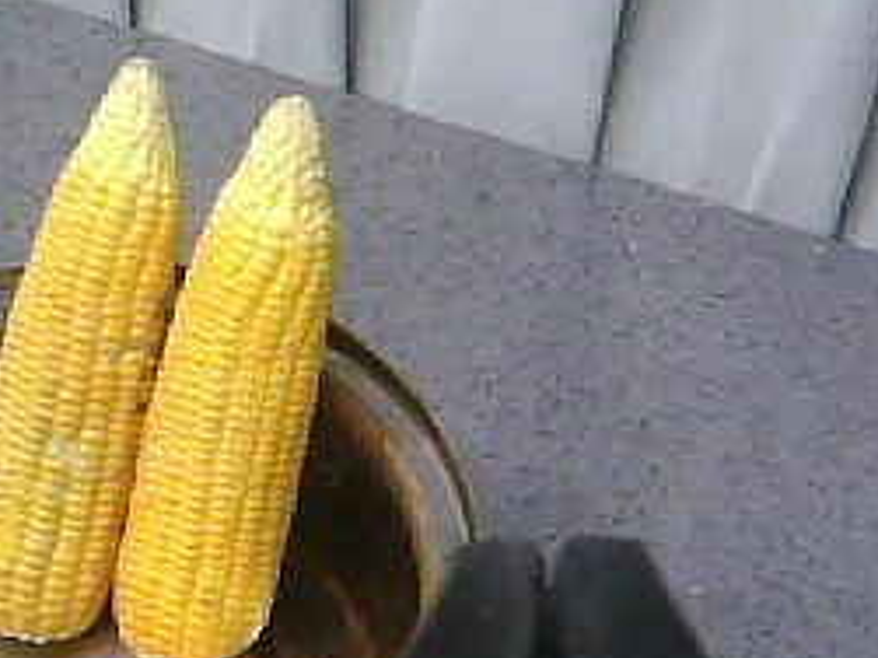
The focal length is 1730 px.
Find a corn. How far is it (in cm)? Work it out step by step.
Pixel: (40, 537)
Edges: (18, 638), (141, 60)
Span in the image = √((141 − 18)² + (638 − 60)²) = 591 px
True span ≈ 17.9 cm
Distance = focal length × true span / span in the image = 1730 × 17.9 / 591 = 52.4 cm
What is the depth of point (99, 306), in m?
0.511
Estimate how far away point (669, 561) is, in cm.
65.2
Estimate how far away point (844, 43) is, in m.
0.744
